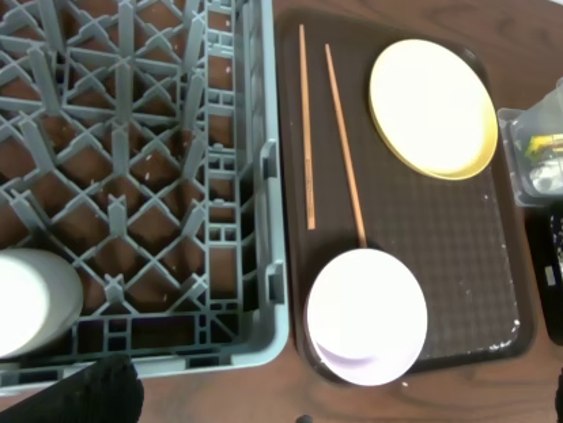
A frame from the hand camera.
Q: Check whether the yellow plate seen at (431, 108) measures more than 7.6 centimeters from side to side.
A: Yes
Q: From where this photo was taken, how far away is the chopstick seen at (337, 108) (centimetres)?
A: Roughly 49.0 centimeters
Q: What's the distance from my viewpoint to the grey dish rack seen at (93, 140) (centimetres)?
A: Roughly 36.5 centimeters
Q: Estimate the camera's range to the yellow plate seen at (431, 108). (in centimetres)
A: Roughly 54.6 centimeters
